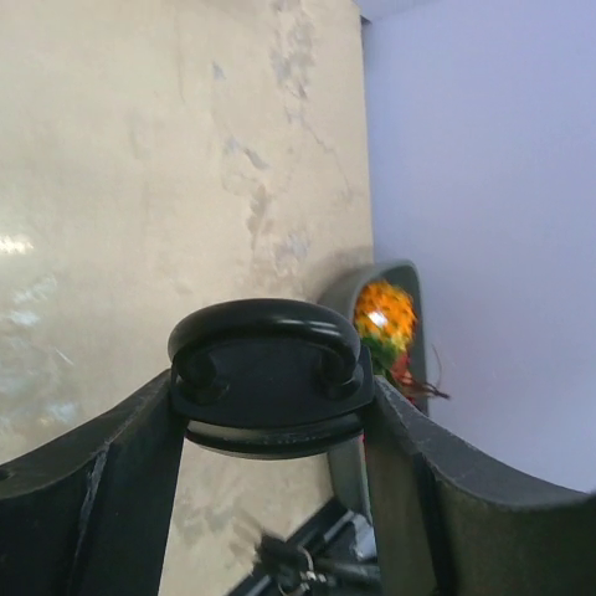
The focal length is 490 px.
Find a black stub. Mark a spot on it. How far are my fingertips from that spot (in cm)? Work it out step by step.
Where the fingertips would meet: at (274, 382), depth ≈ 14.8 cm
Black stub: at (272, 375), depth ≈ 12.6 cm
Ahead = object depth - fingertip depth = 12.6 - 14.8 = -2.2 cm
Right of the fingertips ≈ 0.1 cm
Down from the fingertips ≈ -0.5 cm
Straight-line distance = sqrt(ahead^2 + right^2 + down^2) = sqrt((-2.2)^2 + 0.1^2 + (-0.5)^2) = 2.3 cm
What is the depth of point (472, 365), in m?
0.77
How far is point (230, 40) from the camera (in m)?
0.49
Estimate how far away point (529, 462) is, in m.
0.74
